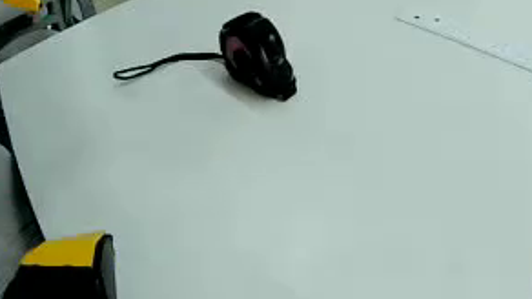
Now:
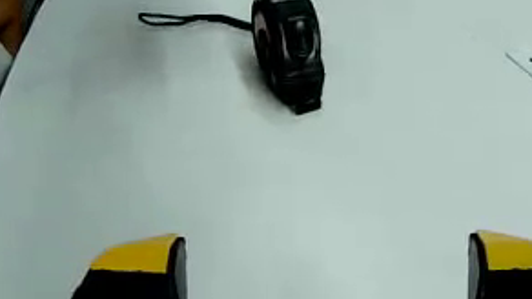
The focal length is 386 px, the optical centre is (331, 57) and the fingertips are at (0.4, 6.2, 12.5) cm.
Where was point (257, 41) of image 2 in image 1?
[231, 61]
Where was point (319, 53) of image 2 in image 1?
[284, 55]
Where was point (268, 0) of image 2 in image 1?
[240, 27]
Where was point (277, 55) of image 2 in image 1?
[260, 64]
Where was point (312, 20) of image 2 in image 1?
[276, 32]
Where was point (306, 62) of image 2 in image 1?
[280, 64]
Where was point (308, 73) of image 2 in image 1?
[283, 71]
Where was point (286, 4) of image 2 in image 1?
[257, 25]
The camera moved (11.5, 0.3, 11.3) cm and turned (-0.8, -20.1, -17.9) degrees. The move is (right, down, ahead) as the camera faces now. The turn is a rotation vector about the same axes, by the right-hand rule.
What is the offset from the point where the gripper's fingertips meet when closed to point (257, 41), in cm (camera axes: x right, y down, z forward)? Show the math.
In image 1: (231, 61)
Lens distortion: small
Without the rotation = (231, 61) rotated by (0.8, 20.1, 17.9) degrees = (371, 46)
Disparity in x = 371 - 257 = 114 px
Pixels from centre = 371 - 331 = 40 px
Depth = (focal length * move right - pixels from centre * move ahead) / disparity = (386 * 11.5 - 40 * 11.3) / 114 = (4439 - 452) / 114 = 3987 / 114 = 35.0 cm
Right of the camera = (x - centre x) * depth / focal length = (257 - 331) * 35.0 / 386 = -6.7 cm
Down from the camera = (y - centre y) * depth / focal length = (41 - 57) * 35.0 / 386 = -1.5 cm
From the fingertips = (right, down, depth) - fingertips = (-6.7, -1.5, 35.0) - (0.4, 6.2, 12.5) = (-7.1, -7.7, 22.5) cm
Between the fingers? no
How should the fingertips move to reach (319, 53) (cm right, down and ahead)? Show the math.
In image 1: (284, 55)
Lens distortion: small
Without the rotation = (284, 55) rotated by (0.8, 20.1, 17.9) degrees = (423, 56)
Disparity in x = 423 - 319 = 104 px
Pixels from centre = 423 - 331 = 92 px
Depth = (focal length * move right - pixels from centre * move ahead) / disparity = (386 * 11.5 - 92 * 11.3) / 104 = (4439 - 1039.6) / 104 = 3399.4 / 104 = 32.7 cm
Right of the camera = (x - centre x) * depth / focal length = (319 - 331) * 32.7 / 386 = -1.0 cm
Down from the camera = (y - centre y) * depth / focal length = (53 - 57) * 32.7 / 386 = -0.3 cm
From the fingertips = (right, down, depth) - fingertips = (-1.0, -0.3, 32.7) - (0.4, 6.2, 12.5) = (-1.4, -6.5, 20.2) cm
Between the fingers? no
